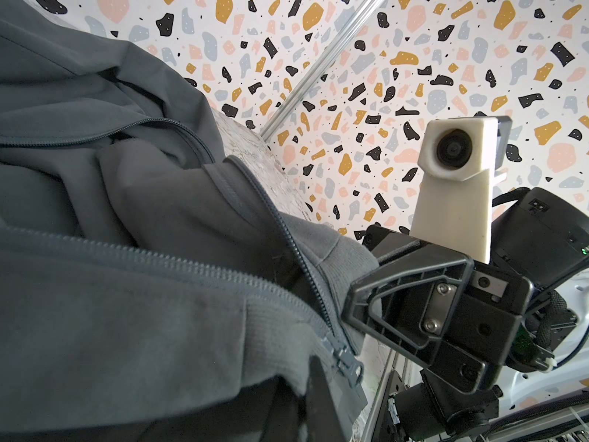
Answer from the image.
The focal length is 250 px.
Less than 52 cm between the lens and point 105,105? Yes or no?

Yes

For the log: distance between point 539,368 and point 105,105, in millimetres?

Approximately 463 mm

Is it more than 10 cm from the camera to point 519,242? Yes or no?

Yes

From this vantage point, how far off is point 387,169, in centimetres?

Approximately 73.7 cm

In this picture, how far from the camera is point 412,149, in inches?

Approximately 28.1 in

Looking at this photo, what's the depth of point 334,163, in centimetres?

Approximately 80.3 cm

